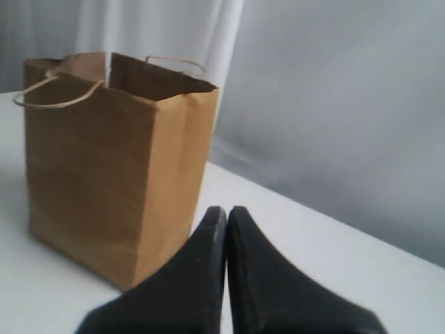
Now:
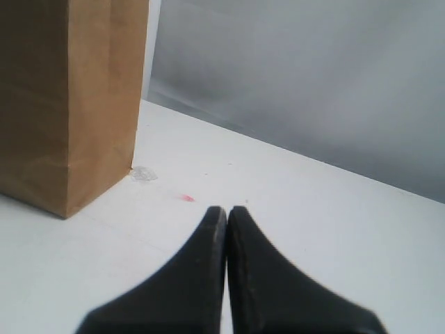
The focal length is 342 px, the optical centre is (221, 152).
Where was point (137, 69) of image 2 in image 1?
[201, 162]
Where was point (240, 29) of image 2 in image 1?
[298, 100]
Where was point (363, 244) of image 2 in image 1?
out of view
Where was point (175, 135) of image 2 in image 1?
[231, 203]
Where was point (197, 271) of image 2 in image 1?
on the gripper
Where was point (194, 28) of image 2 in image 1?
[255, 96]
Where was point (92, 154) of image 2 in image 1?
[158, 239]
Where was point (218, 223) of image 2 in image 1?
on the gripper
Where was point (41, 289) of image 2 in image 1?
out of view
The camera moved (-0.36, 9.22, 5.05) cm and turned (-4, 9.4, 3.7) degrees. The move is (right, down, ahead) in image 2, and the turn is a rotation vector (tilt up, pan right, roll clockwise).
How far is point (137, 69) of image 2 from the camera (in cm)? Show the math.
Same point in image 1: (201, 162)
Lens distortion: small
With the camera's turn undone = (201, 162) rotated by (4, -9.4, -3.7) degrees = (144, 141)
Disparity in y = 141 − 69 = 72 px
Pixels from centre = 141 − 152 = -11 px
Depth = (focal length × move down − pixels from centre × move ahead) / disparity = (342 × 9.22 − (-11) × 5.05) / 72 = (3153.24 − (-55.55)) / 72 = 3208.79 / 72 = 44.6 cm
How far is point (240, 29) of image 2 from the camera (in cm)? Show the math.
Same point in image 1: (298, 100)
Lens distortion: small
With the camera's turn undone = (298, 100) rotated by (4, -9.4, -3.7) degrees = (237, 74)
Disparity in y = 74 − 29 = 45 px
Pixels from centre = 74 − 152 = -78 px
Depth = (focal length × move down − pixels from centre × move ahead) / disparity = (342 × 9.22 − (-78) × 5.05) / 45 = (3153.24 − (-393.9)) / 45 = 3547.14 / 45 = 78.8 cm
